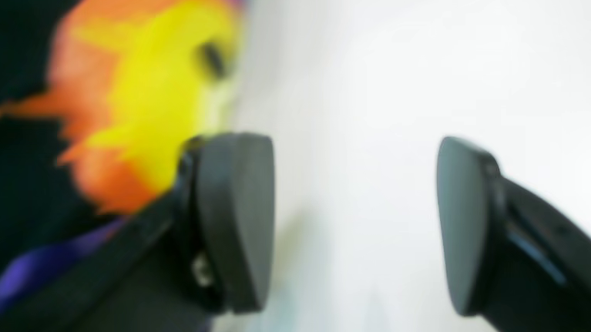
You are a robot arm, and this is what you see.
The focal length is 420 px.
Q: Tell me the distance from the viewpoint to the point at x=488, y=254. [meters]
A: Around 0.078 meters.
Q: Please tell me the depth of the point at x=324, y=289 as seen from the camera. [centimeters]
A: I'd say 16.7 centimeters.
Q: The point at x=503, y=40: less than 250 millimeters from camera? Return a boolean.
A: true
